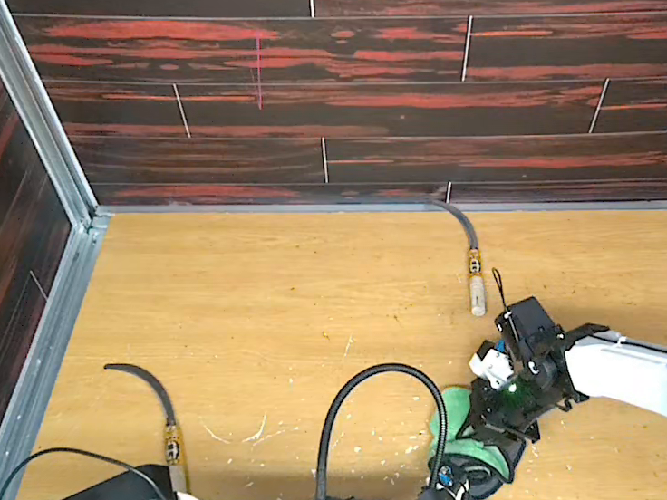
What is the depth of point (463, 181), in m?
1.21
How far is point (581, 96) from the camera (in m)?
1.06
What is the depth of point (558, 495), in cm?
89.4
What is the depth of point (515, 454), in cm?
91.7
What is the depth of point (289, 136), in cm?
111.7
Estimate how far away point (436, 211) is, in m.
1.23
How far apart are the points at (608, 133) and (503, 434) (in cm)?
56.5
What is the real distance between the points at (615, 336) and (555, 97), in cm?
50.6
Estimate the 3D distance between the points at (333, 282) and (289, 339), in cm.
14.2
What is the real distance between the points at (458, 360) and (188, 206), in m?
0.59
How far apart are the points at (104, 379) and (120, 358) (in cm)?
3.8
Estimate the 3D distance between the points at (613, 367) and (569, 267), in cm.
51.7
